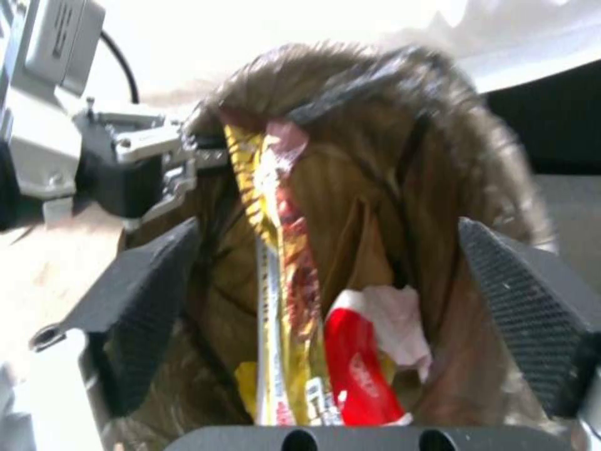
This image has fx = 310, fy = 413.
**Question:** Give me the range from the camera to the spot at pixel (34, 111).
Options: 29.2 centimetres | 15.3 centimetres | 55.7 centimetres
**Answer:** 15.3 centimetres

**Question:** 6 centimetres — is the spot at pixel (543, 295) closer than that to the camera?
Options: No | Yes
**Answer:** No

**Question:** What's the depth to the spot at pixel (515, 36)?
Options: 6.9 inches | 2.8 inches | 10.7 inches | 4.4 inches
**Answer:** 10.7 inches

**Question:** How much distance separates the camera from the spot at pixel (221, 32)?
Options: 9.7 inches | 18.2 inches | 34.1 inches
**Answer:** 18.2 inches

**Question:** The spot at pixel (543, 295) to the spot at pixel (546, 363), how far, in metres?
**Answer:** 0.014 metres

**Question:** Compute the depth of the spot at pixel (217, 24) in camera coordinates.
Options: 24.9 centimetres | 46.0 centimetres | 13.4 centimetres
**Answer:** 46.0 centimetres

